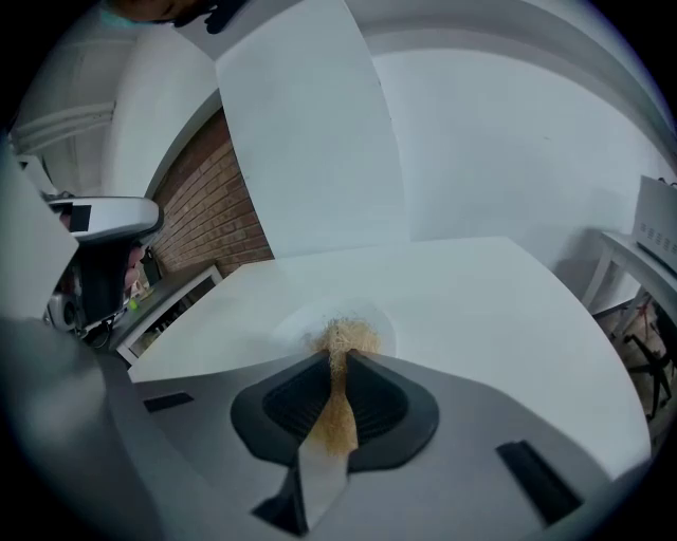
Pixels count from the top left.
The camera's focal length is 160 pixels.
plate position in the image: (303, 322)
the spot at pixel (368, 164) ↔ the spot at pixel (244, 332) distance: 38.6 cm
distance camera to the spot at pixel (302, 301): 26.8 cm
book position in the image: not in the image
